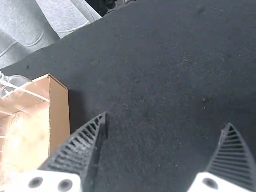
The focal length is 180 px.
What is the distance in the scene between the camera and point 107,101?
0.282 metres

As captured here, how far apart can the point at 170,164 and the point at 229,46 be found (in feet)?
0.573

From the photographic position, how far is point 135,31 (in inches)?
13.03

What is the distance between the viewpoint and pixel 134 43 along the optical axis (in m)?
0.318

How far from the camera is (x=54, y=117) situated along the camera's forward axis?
0.249m

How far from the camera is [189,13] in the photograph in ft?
0.989

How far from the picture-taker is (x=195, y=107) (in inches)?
8.87

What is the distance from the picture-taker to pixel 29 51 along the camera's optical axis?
57.8cm

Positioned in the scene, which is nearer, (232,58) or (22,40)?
(232,58)

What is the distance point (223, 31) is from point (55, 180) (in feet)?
0.920

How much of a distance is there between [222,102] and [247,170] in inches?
5.88

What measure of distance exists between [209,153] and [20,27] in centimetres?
55.8

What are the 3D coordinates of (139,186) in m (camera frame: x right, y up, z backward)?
(0.015, -0.106, -0.209)

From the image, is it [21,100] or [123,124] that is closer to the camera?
[123,124]

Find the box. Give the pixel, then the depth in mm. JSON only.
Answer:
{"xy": [56, 115], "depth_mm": 255}

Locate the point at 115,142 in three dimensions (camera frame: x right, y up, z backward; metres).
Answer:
(-0.014, -0.065, -0.245)

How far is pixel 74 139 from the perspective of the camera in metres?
0.102

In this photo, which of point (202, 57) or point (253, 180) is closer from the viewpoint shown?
point (253, 180)
